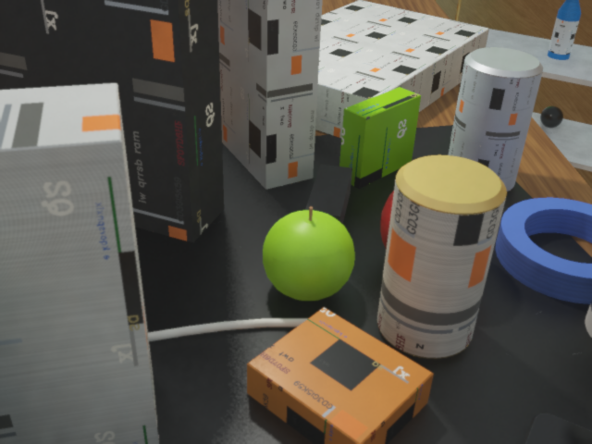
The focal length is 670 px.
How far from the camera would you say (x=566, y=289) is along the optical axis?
0.50 m

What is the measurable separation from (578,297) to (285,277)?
8.67 inches

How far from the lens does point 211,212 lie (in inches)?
22.29

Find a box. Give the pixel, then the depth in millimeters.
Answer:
(379, 135), 613 millimeters

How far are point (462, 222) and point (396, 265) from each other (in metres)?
0.06

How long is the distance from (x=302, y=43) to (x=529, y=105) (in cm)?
20.3

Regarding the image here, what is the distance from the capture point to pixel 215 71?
0.51m

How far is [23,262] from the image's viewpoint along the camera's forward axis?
28.9cm

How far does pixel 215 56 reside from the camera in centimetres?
50.7

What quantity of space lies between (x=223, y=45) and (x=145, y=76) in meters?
0.17

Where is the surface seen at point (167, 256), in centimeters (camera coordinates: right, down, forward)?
(-10.1, 2.7, 53.2)

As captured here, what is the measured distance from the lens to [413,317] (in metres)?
0.43

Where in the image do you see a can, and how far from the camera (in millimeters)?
(496,109), 573 millimeters

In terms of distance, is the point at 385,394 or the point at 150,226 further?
the point at 150,226

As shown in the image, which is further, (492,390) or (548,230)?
(548,230)

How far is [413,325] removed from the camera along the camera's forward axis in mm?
431

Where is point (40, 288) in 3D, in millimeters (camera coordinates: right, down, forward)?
(-114, 29, 298)

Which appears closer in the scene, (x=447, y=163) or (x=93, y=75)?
(x=447, y=163)

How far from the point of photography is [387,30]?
2.791ft
